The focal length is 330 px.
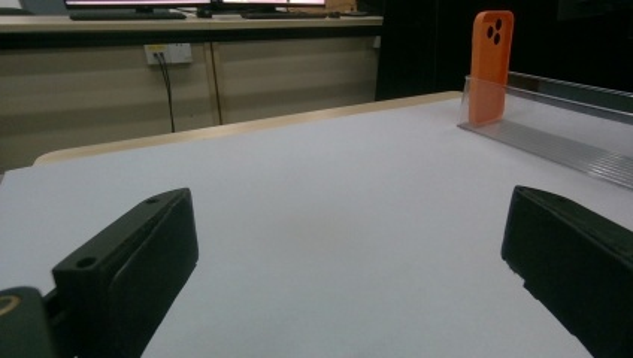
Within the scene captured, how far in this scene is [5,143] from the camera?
3.779ft

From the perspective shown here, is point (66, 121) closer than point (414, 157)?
No

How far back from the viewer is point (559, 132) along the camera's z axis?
38.6cm

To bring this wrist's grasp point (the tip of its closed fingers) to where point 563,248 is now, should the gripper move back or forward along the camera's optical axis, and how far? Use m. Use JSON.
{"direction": "back", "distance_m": 0.039}

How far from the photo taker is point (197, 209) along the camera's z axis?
0.29 meters

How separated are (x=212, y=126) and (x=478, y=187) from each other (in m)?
1.40

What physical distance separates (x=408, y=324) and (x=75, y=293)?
17.5 centimetres

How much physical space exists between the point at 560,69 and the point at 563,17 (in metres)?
0.93

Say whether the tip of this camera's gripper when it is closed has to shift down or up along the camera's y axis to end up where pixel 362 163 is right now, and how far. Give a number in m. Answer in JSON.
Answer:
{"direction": "up", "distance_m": 0.026}

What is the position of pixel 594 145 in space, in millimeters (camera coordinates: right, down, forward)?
(319, -39, 369)

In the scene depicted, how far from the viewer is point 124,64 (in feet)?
4.07

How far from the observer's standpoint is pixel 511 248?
0.09 meters

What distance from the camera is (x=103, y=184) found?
319 mm

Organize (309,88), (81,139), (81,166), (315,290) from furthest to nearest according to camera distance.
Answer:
(309,88), (81,139), (81,166), (315,290)

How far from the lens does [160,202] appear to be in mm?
79

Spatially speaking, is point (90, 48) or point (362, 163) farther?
point (90, 48)

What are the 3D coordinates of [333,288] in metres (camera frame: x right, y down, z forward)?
(0.011, 0.071, 0.210)

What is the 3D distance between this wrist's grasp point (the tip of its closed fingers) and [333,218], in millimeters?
165

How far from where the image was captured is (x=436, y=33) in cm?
144.6

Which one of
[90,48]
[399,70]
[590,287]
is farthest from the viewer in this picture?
[399,70]

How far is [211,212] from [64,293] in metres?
0.23

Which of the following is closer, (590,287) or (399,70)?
(590,287)

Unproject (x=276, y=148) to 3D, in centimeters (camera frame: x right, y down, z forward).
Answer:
(-5.0, -3.8, 40.2)

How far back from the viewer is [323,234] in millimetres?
258

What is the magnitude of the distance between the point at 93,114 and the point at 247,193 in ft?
4.16

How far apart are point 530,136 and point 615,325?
420 millimetres

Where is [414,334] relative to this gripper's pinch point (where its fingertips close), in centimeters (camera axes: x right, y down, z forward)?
(4.5, 8.0, 6.9)
